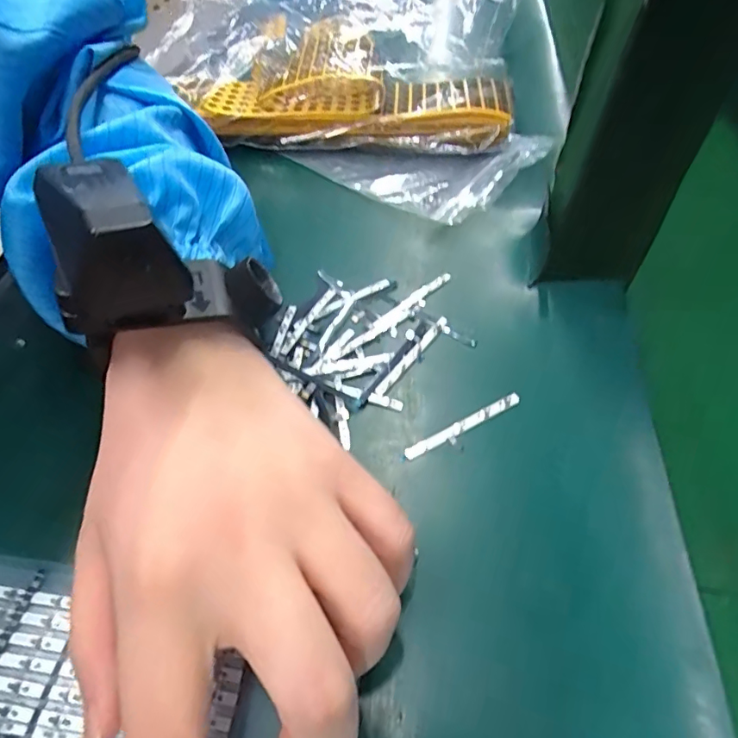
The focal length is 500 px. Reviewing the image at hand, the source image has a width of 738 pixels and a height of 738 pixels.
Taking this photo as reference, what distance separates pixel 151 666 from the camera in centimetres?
12.5

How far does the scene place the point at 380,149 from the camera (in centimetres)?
35.7

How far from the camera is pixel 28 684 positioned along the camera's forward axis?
162 mm

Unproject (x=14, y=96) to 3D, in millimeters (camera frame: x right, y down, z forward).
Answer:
(-147, -113, 208)

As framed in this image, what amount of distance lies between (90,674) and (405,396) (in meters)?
0.150

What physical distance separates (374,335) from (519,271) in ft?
0.295

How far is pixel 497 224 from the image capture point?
31.6 cm

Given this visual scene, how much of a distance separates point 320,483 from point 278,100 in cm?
32.2

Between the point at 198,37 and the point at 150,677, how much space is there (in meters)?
0.501

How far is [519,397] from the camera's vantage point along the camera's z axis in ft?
0.749

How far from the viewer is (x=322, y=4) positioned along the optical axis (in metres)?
0.425

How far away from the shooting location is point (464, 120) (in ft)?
1.152

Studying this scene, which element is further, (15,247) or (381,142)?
(381,142)

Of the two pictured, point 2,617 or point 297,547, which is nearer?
point 297,547

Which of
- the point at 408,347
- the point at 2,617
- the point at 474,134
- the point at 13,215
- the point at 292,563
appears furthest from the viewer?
the point at 474,134

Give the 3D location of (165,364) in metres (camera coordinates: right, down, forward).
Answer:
(-0.069, -0.002, 0.170)

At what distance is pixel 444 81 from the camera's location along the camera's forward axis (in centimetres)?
38.2

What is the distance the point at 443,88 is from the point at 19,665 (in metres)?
0.406

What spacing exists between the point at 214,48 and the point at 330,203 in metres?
0.213

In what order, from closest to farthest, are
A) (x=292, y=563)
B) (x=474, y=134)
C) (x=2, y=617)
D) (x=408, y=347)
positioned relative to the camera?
1. (x=292, y=563)
2. (x=2, y=617)
3. (x=408, y=347)
4. (x=474, y=134)

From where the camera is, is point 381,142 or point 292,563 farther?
point 381,142

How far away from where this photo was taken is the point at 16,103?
21.0cm

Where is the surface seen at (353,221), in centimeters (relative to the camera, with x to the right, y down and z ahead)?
(-1.1, -10.4, 35.5)
